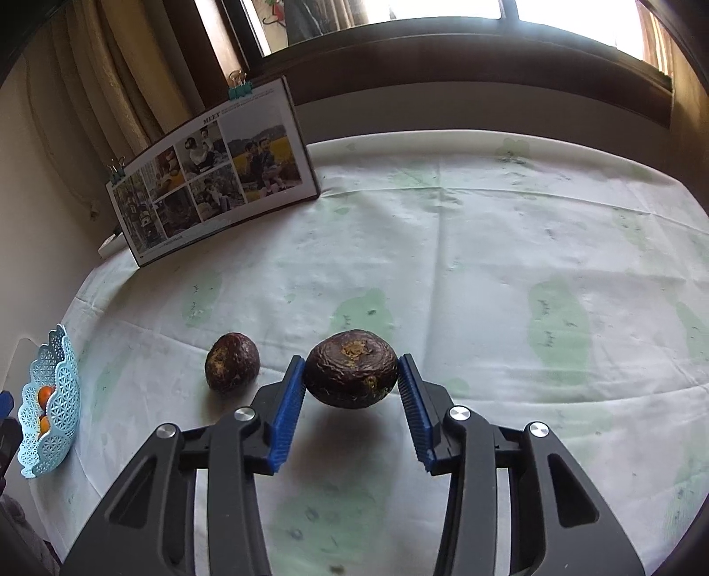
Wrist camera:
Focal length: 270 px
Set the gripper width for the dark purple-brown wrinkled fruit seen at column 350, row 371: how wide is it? It's about 40 mm across.
